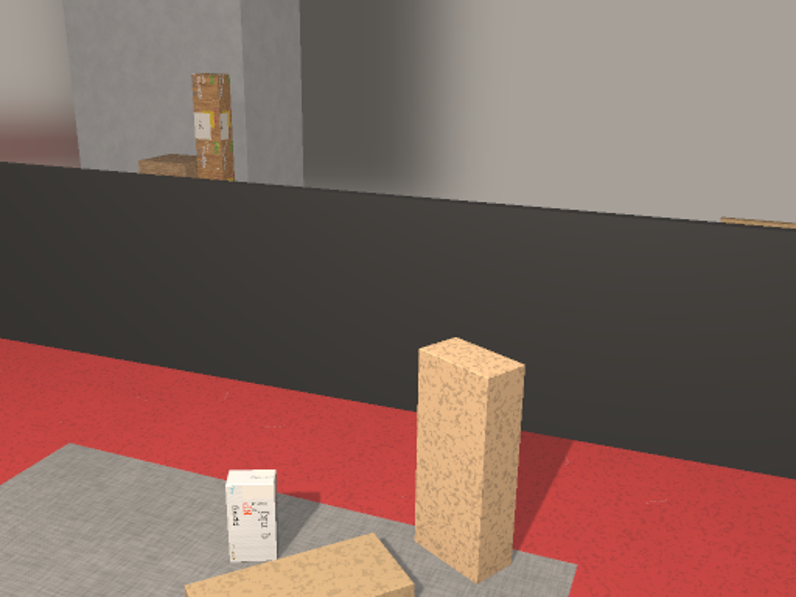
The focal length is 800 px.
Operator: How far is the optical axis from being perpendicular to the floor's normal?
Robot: About 18 degrees
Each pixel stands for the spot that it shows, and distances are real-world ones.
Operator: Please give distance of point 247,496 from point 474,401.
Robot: About 19.6 centimeters
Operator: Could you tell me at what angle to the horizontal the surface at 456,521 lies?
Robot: About 90 degrees
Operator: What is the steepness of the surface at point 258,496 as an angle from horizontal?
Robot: About 90 degrees
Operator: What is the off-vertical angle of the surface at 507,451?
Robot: About 0 degrees
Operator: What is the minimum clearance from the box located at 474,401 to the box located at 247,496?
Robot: About 11.3 centimeters
